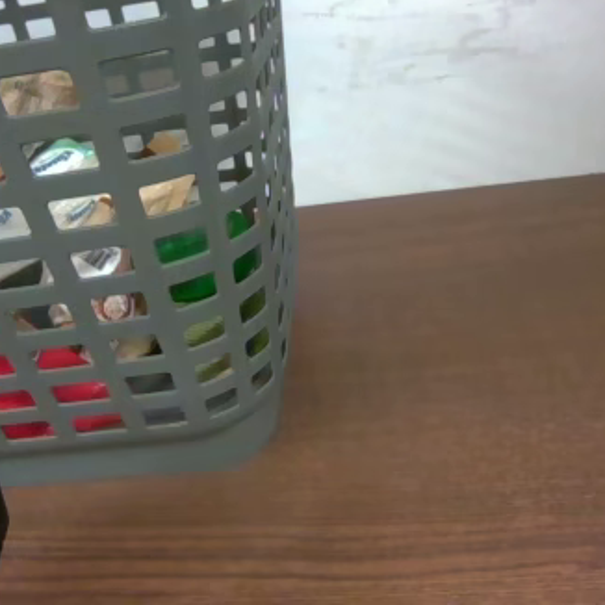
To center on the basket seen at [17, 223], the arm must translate left.
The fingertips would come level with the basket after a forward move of 148 millimetres.
